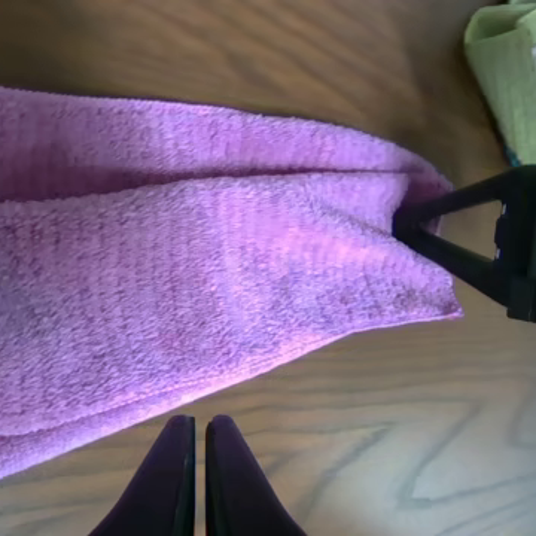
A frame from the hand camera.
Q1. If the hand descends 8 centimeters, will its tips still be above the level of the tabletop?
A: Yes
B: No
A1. A

